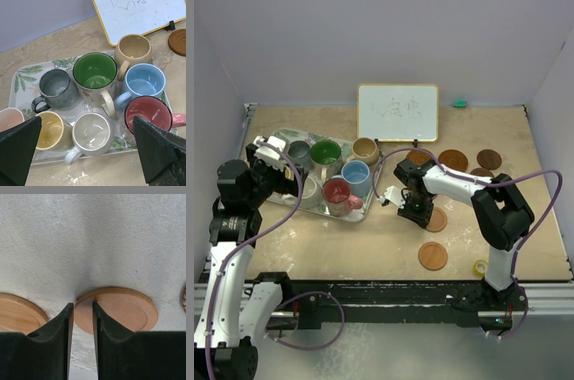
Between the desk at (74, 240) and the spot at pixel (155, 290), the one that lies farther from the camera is the spot at pixel (155, 290).
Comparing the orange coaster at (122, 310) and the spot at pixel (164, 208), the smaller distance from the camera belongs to the spot at pixel (164, 208).
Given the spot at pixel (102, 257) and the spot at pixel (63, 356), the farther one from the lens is the spot at pixel (102, 257).
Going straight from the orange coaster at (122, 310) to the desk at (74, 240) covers 84 millimeters.
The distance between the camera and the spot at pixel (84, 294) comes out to 149 millimeters.
